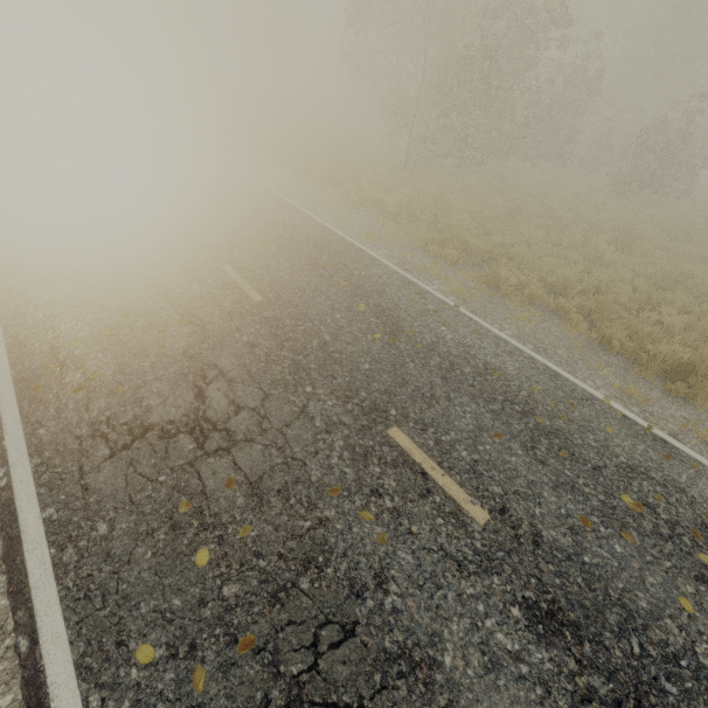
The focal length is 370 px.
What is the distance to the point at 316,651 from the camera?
2.95 m

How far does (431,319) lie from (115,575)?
19.5ft

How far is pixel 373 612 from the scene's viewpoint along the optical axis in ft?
10.5

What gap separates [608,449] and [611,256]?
8239mm

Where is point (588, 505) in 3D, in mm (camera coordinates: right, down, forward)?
(2741, 1774, 4352)

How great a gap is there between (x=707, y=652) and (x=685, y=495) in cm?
197

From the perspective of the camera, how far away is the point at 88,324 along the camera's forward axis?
5.69 metres

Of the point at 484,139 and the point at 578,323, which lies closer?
the point at 578,323

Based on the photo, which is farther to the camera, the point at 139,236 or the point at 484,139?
the point at 484,139

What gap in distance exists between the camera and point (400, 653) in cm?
300

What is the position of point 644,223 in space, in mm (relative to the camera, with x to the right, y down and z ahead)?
(11738, -5262, 15218)

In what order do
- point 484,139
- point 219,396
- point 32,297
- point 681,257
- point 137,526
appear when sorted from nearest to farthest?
point 137,526
point 219,396
point 32,297
point 681,257
point 484,139

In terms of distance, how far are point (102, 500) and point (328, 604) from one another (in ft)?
8.01

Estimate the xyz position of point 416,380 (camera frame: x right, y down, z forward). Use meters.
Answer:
(0.94, 0.40, 5.66)

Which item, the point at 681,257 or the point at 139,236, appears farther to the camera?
the point at 681,257

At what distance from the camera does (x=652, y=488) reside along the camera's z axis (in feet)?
15.5

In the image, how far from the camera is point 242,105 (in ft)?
81.9

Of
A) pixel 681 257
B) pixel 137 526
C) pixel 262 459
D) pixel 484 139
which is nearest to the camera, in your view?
pixel 137 526

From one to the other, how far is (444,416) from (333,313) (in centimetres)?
279

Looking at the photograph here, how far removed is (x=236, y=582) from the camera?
3.26m

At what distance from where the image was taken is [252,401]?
4877mm

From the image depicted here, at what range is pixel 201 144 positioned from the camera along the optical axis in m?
15.6

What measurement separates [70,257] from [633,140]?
3079cm
